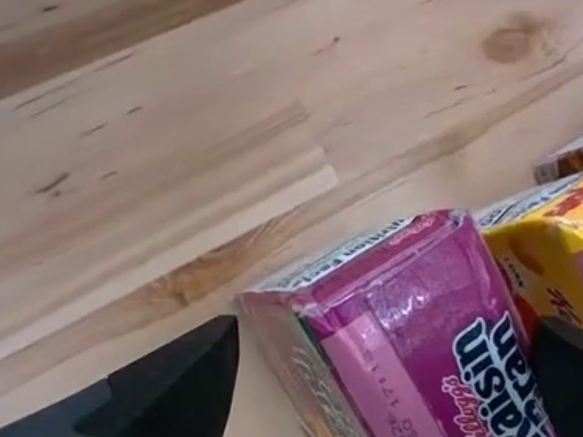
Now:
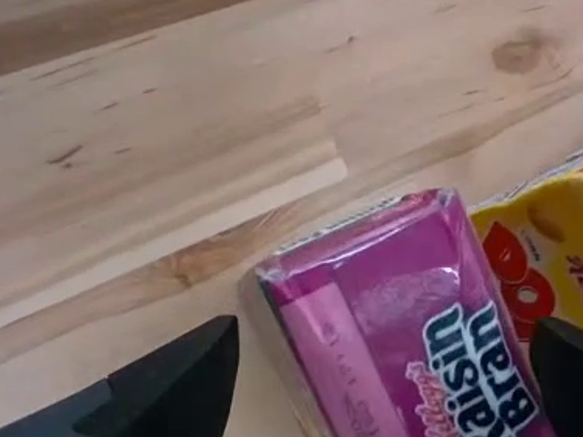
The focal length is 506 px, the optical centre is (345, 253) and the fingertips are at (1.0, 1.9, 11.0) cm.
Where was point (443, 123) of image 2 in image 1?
[433, 122]
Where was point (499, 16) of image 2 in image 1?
[488, 2]
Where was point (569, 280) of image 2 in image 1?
[551, 311]
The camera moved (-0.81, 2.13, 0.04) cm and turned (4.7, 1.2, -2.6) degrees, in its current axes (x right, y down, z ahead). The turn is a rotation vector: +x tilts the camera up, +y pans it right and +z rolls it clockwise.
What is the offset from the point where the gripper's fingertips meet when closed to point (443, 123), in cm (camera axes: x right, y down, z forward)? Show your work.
In image 1: (433, 122)
Lens distortion: small
With the camera's turn undone = (433, 122) rotated by (-4.7, -1.2, 2.6) degrees = (425, 170)
Shift in y = 170 - 123 = 47 px
Pixels from centre = 170 - 253 = -83 px
Depth = (focal length · move down - pixels from centre · move ahead) / shift = (506 · 2.13 - (-83) · 0.04) / 47 = (1077.78 - (-3.32)) / 47 = 1081.1 / 47 = 23.0 cm
Right of the camera = (x - centre x) · depth / focal length = (443 - 345) · 23.0 / 506 = 4.5 cm
Down from the camera = (y - centre y) · depth / focal length = (123 - 253) · 23.0 / 506 = -5.9 cm
From the fingertips = (right, down, depth) - fingertips = (4.5, -5.9, 23.0) - (1.0, 1.9, 11.0) = (3.5, -7.8, 12.0) cm
Would closing now pinch that exact spot? no
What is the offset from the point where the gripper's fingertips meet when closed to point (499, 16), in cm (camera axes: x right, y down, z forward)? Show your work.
In image 1: (488, 2)
Lens distortion: small
With the camera's turn undone = (488, 2) rotated by (-4.7, -1.2, 2.6) degrees = (482, 59)
Shift in y = 59 - 16 = 43 px
Pixels from centre = 59 - 253 = -194 px
Depth = (focal length · move down - pixels from centre · move ahead) / shift = (506 · 2.13 - (-194) · 0.04) / 43 = (1077.78 - (-7.76)) / 43 = 1085.54 / 43 = 25.2 cm
Right of the camera ≈ 7.8 cm
Down from the camera ≈ -12.0 cm
From the fingertips = (right, down, depth) - fingertips = (7.8, -12.0, 25.2) - (1.0, 1.9, 11.0) = (6.8, -13.9, 14.2) cm
Would closing now pinch that exact spot? no
